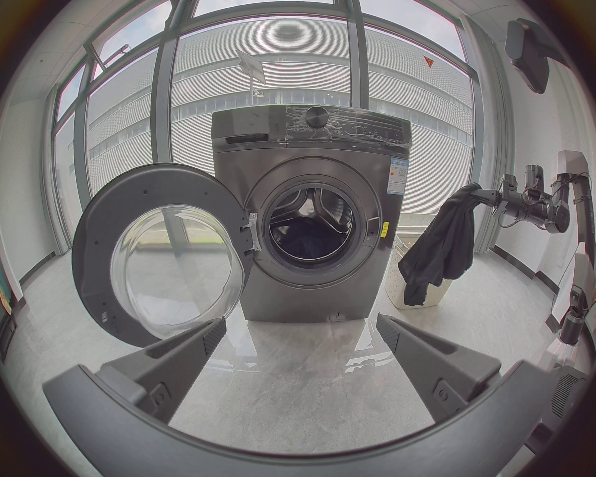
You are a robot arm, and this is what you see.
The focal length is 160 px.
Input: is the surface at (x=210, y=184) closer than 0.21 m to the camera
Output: No
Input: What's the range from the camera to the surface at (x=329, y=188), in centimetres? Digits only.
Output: 44.6
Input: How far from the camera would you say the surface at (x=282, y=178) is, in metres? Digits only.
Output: 0.437
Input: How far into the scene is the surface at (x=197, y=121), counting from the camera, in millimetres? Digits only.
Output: 927
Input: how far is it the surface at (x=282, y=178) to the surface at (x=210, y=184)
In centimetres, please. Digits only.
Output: 19.3
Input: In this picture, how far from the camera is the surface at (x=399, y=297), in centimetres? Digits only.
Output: 71.6
